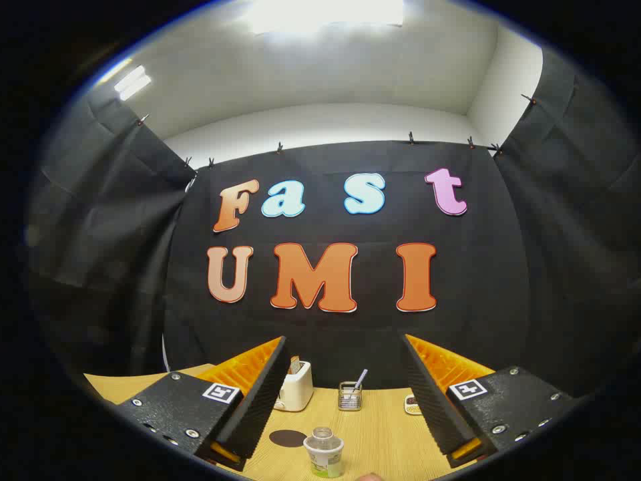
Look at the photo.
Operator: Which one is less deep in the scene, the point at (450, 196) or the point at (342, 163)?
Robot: The point at (450, 196)
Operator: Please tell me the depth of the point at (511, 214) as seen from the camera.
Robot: 24.6 inches
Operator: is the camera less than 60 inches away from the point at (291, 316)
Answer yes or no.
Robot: Yes
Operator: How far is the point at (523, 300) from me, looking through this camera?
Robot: 19.4 inches
